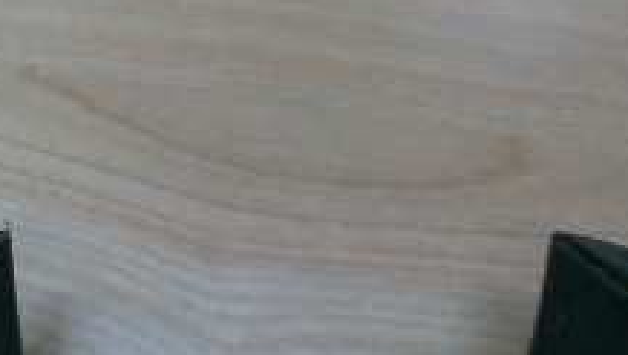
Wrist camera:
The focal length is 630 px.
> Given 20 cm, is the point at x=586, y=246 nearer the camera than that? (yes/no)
Yes
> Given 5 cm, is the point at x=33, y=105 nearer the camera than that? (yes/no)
No
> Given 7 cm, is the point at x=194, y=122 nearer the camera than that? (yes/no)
No
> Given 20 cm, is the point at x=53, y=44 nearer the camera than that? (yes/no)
Yes
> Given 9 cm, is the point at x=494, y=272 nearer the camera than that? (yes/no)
No
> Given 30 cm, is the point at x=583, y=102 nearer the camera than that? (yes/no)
Yes
